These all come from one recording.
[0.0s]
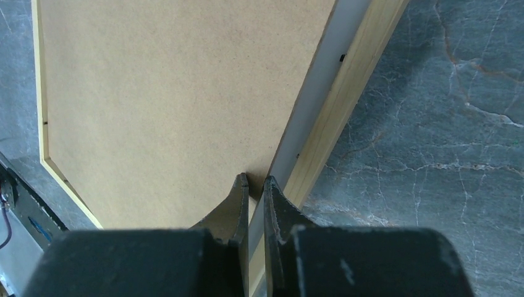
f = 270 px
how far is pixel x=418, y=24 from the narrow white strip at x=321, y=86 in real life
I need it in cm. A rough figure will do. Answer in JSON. {"estimate_cm": 6}
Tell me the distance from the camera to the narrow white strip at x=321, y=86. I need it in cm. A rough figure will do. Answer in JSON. {"estimate_cm": 15}
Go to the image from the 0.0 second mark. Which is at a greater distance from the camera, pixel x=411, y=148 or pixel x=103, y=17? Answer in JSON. {"estimate": "pixel x=103, y=17"}
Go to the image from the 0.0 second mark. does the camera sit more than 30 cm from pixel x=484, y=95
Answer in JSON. {"estimate": false}
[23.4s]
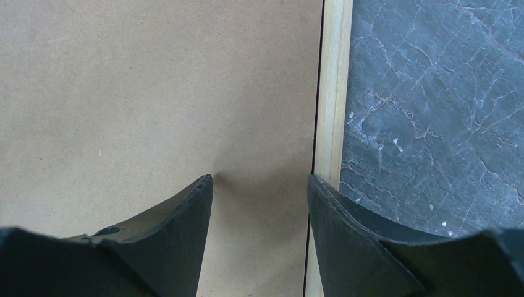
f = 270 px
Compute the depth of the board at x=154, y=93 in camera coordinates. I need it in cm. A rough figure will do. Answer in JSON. {"estimate_cm": 16}
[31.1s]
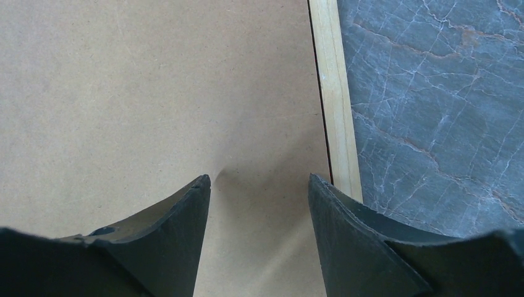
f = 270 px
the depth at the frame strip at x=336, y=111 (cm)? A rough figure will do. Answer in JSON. {"estimate_cm": 16}
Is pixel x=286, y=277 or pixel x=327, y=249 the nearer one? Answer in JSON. {"estimate": "pixel x=327, y=249"}
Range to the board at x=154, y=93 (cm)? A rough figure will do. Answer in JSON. {"estimate_cm": 17}
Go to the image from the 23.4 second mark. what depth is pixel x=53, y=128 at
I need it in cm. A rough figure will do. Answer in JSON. {"estimate_cm": 17}
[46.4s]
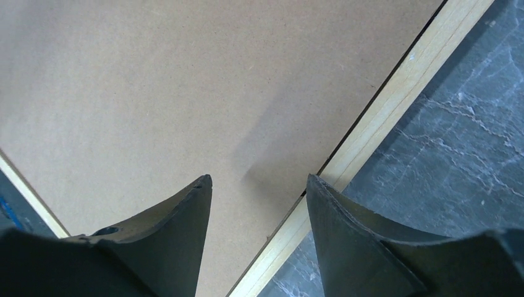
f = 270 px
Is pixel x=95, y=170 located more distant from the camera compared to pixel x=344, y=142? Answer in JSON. {"estimate": true}
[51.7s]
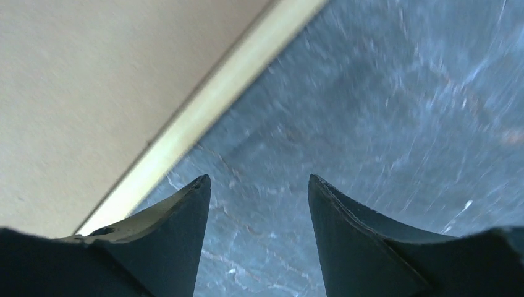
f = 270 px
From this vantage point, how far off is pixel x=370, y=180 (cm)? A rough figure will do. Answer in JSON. {"estimate_cm": 18}
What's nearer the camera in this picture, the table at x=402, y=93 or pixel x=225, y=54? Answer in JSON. {"estimate": "pixel x=225, y=54"}
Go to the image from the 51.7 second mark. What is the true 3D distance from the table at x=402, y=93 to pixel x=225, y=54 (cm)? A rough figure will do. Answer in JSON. {"estimate_cm": 11}
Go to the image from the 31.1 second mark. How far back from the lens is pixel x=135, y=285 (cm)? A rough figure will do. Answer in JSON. {"estimate_cm": 6}
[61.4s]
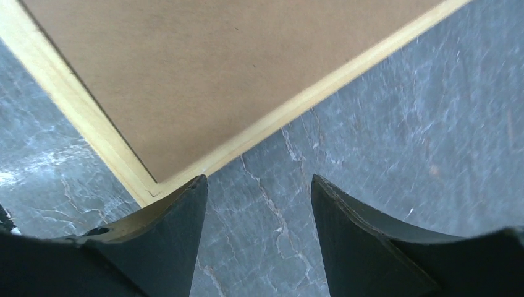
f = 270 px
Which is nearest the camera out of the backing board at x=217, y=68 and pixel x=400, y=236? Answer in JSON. {"estimate": "pixel x=400, y=236"}
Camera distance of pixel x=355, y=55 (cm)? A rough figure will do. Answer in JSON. {"estimate_cm": 21}
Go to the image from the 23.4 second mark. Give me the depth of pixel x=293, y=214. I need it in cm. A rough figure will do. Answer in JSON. {"estimate_cm": 16}
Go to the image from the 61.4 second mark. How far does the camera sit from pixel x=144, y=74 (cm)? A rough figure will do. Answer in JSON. {"estimate_cm": 14}
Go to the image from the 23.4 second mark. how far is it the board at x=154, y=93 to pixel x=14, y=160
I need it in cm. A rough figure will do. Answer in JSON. {"estimate_cm": 10}
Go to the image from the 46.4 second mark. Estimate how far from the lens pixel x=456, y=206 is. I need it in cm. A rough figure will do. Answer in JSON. {"estimate_cm": 14}
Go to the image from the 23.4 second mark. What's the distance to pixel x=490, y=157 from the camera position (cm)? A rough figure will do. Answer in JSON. {"estimate_cm": 16}
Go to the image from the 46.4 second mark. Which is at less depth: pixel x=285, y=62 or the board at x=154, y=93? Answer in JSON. {"estimate": "pixel x=285, y=62"}
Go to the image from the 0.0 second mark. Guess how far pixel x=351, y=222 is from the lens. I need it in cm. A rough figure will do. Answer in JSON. {"estimate_cm": 18}
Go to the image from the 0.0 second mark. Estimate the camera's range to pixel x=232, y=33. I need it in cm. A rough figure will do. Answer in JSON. {"estimate_cm": 15}
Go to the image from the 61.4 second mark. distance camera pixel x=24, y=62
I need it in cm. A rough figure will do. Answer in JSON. {"estimate_cm": 12}
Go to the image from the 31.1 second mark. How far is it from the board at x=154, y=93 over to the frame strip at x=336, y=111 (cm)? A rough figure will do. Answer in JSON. {"estimate_cm": 11}
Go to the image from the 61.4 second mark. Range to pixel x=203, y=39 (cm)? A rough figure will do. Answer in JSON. {"estimate_cm": 15}
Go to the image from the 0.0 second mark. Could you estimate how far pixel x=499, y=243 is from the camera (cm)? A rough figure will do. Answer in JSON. {"estimate_cm": 14}
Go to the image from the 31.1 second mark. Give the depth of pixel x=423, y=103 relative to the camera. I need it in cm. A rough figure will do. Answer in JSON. {"estimate_cm": 16}
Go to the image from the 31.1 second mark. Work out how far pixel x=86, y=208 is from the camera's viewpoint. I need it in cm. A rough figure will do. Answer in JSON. {"estimate_cm": 18}
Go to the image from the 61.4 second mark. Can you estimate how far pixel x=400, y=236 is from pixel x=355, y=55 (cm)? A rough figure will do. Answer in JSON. {"estimate_cm": 18}
